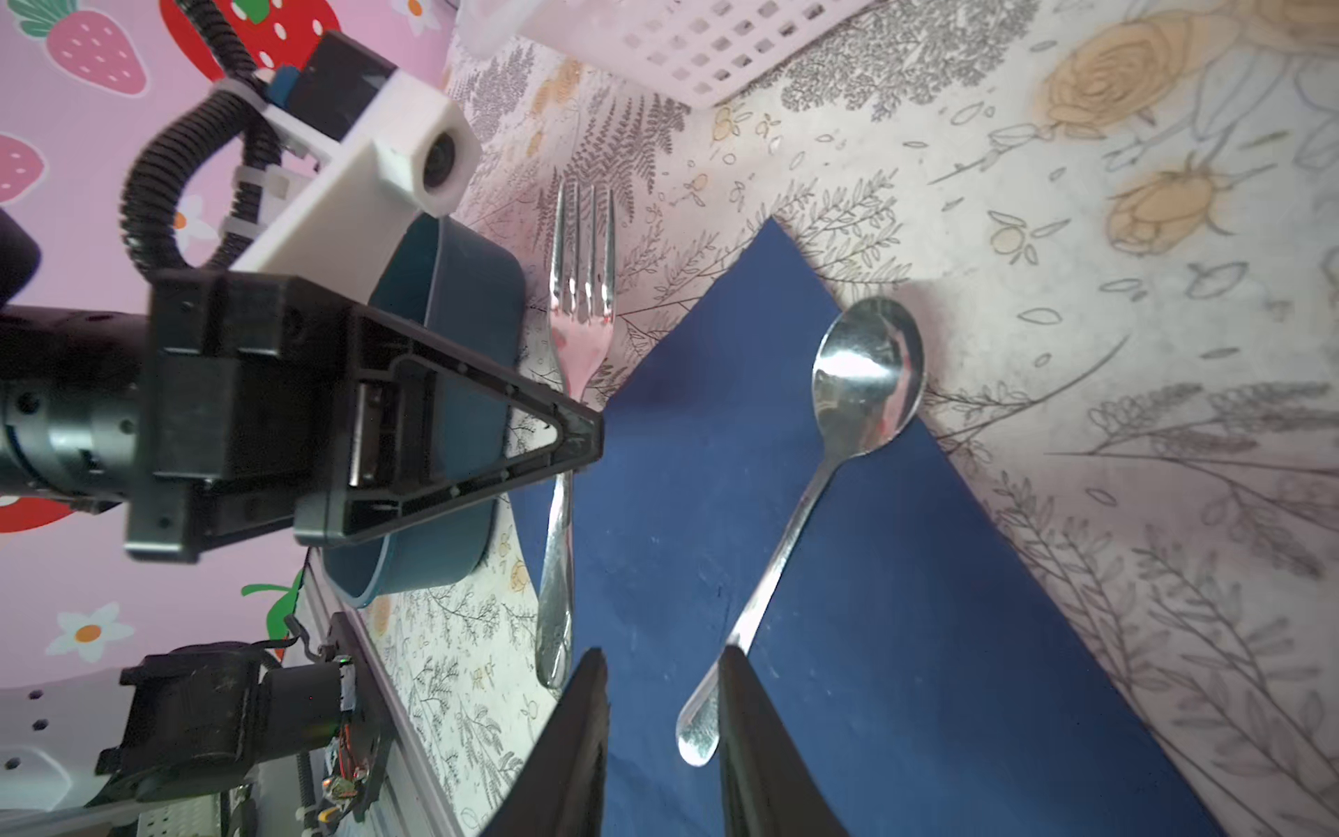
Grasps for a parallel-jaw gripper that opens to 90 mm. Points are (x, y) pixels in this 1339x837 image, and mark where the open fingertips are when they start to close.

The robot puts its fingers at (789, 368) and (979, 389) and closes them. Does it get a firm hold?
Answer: Yes

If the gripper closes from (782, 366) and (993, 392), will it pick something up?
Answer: Yes

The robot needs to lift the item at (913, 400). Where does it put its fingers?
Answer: [[792, 371], [972, 395]]

